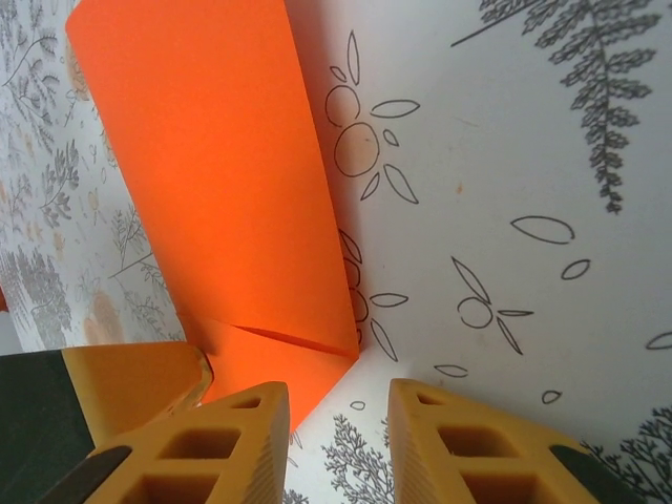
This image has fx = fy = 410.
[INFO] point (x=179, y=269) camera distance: 6.0 inches
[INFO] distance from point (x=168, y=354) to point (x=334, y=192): 3.5 inches
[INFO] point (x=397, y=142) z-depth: 3.2 inches
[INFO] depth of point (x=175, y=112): 4.9 inches
